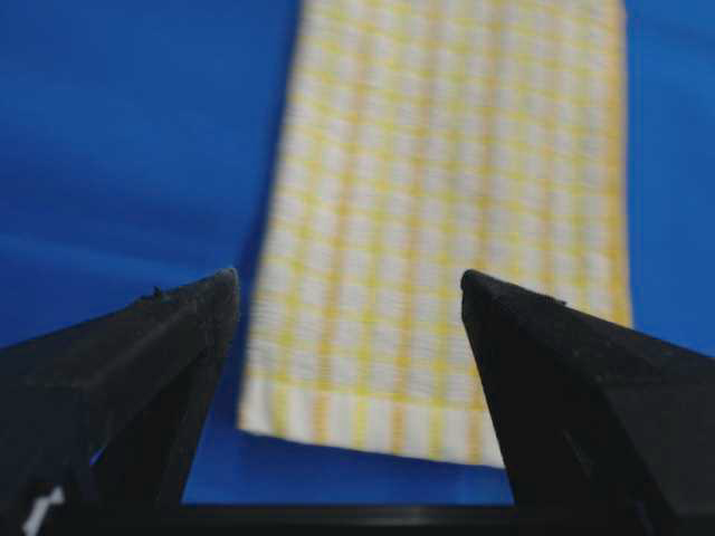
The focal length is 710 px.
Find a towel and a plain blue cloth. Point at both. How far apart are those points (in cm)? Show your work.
Towel: pixel (453, 139), depth ≈ 27.9 cm
Plain blue cloth: pixel (140, 106), depth ≈ 26.3 cm
Offset in the image plane ≈ 11.8 cm
Depth offset = 27.9 - 26.3 = 1.6 cm
Distance = sqrt(offset in the image plane^2 + depth offset^2) = sqrt(11.8^2 + 1.6^2) = 11.9 cm
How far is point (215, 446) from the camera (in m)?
0.229
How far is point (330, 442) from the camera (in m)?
0.229
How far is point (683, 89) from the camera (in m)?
0.310
